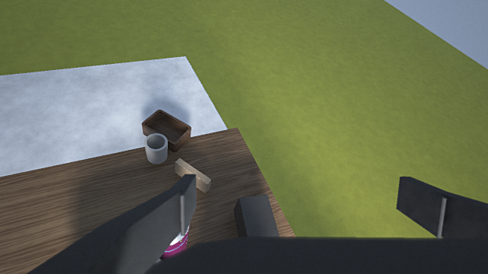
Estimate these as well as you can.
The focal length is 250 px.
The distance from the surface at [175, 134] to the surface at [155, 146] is 2in.
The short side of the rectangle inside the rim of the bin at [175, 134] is 2in.
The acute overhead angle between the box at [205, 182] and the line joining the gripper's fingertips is 31 degrees.
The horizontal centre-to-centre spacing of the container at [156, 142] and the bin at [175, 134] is 2in.
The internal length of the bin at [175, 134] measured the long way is 3in.
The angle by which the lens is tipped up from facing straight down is 41 degrees.
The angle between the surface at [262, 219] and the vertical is 90 degrees.
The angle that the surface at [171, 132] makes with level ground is 0 degrees.
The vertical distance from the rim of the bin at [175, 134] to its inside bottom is 1in.
